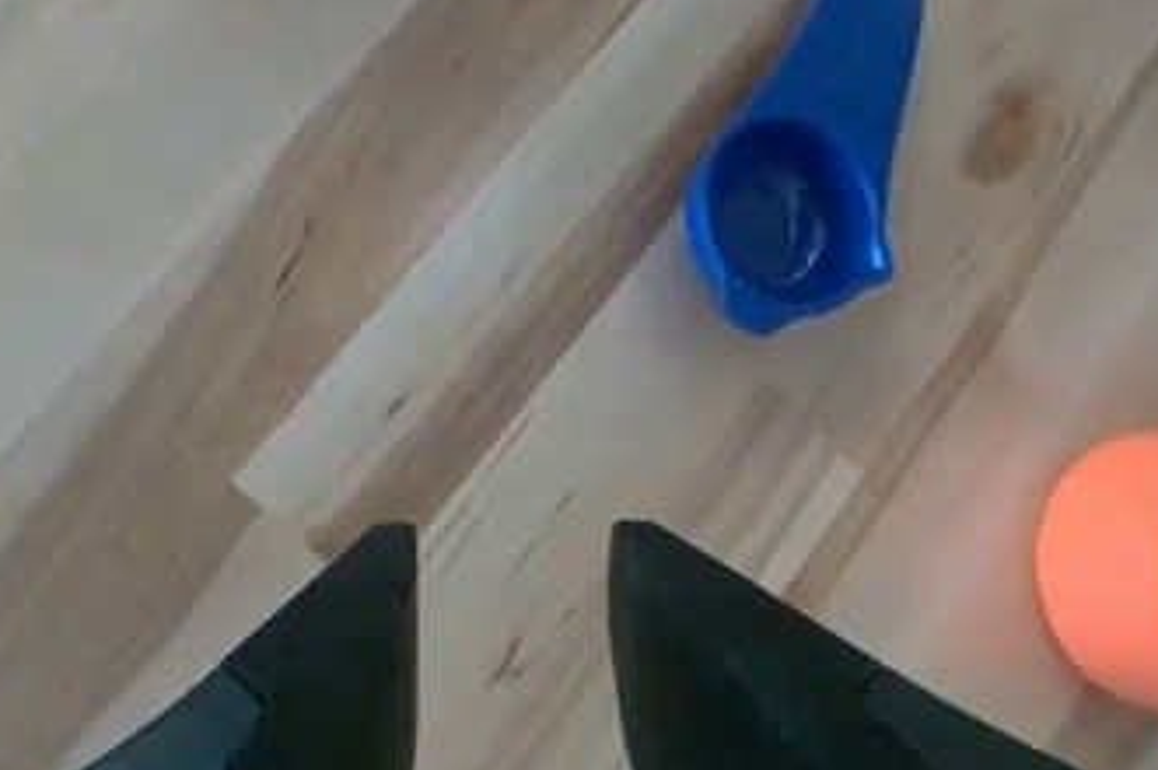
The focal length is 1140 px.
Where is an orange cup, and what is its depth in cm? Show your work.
Position in the image: (1110, 530)
Endpoints: (1117, 693), (1141, 435)
Span in pixels = √((1141 - 1117)² + (693 - 435)²) = 259 px
True span ≈ 6.9 cm
Depth = focal length · true span / span in pixels = 1140 · 6.9 / 259 = 30.4 cm
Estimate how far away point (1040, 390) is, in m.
0.332
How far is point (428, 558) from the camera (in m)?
0.280
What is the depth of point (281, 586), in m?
0.270
